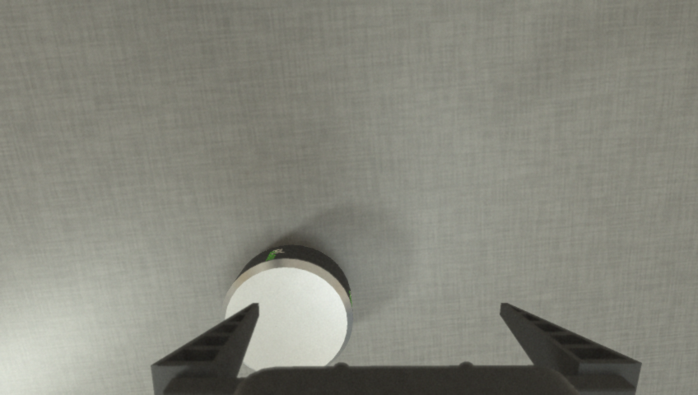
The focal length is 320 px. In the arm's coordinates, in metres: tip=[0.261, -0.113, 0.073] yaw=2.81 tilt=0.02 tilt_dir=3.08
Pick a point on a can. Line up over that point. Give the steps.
Can: pixel (293, 307)
Where the gripper would land: (362, 240)
Gap right in the picture ≈ -0.046 m
Gap up in the picture ≈ -0.033 m
Picture right, in the arm's axes = (cos(yaw), sin(yaw)) = (cos(2.81), sin(2.81)) = (-0.946, 0.326)
Picture up, in the arm's axes = (-sin(yaw), cos(yaw)) = (-0.326, -0.946)
Move = gap right * picture right + gap up * picture up = -0.046 * (-0.946, 0.326) + (-0.033) * (-0.326, -0.946) = (0.054, 0.016) m
Target = tip + move = (0.261, -0.113) + (0.054, 0.016) = (0.315, -0.097) m
Distance to move = sqrt(0.054^2 + 0.016^2) = 0.056 m
Already lined up (within 0.02 m)? 0.056 >= 0.02, so no
